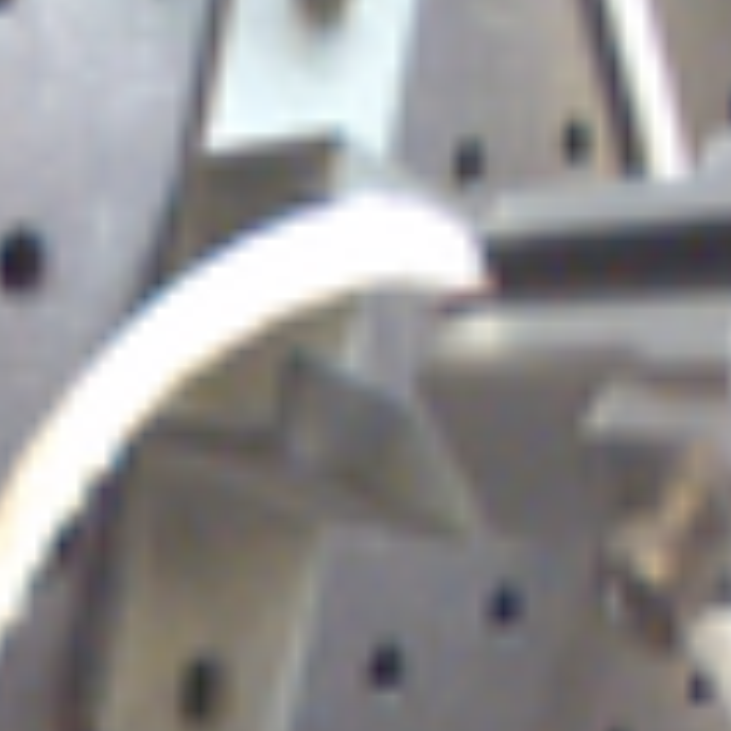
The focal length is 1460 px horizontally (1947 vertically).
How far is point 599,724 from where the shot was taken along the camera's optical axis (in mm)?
224

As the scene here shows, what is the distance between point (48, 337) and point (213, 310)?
0.03 meters

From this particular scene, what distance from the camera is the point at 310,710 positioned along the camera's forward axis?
18.3 cm

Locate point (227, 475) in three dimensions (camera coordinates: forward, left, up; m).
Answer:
(0.167, 0.016, -0.010)

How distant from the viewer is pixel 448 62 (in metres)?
0.20

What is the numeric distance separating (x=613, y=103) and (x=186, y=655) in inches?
3.99

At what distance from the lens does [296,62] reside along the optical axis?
0.578 ft

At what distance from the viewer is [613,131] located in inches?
8.86

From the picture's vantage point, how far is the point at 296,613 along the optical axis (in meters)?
0.18

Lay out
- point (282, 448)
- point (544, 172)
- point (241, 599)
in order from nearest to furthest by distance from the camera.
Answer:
1. point (282, 448)
2. point (241, 599)
3. point (544, 172)

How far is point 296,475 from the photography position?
152 mm

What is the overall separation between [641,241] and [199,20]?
0.07 meters

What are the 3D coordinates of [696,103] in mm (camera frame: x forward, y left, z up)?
(241, -56, 33)

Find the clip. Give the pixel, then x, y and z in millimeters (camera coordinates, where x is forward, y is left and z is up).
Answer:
(241, 599), at (170, 15, -21)

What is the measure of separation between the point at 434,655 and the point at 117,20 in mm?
79

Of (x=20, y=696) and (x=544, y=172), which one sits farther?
(x=544, y=172)

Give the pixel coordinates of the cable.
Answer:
(48, 489)

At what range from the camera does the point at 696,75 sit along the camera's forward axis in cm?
24.1

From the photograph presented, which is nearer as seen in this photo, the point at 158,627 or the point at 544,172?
the point at 158,627
